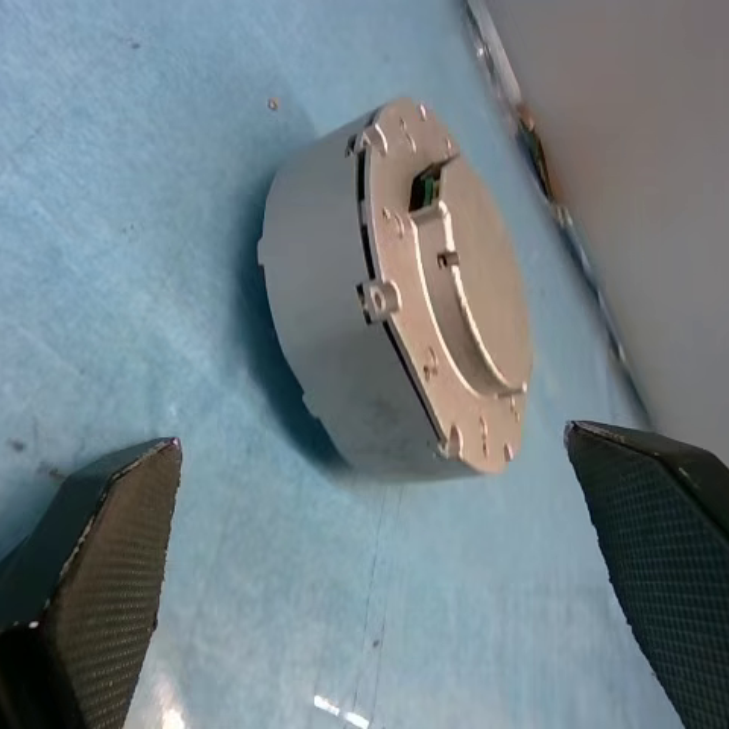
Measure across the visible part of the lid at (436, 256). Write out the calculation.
Real size ≈ 10.2 cm
Edges: (408, 99), (475, 468)
Size in the image = √((475 - 408)² + (468 - 99)²) = 375 px
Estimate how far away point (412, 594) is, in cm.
19.0
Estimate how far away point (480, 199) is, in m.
0.173
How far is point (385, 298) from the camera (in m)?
0.125
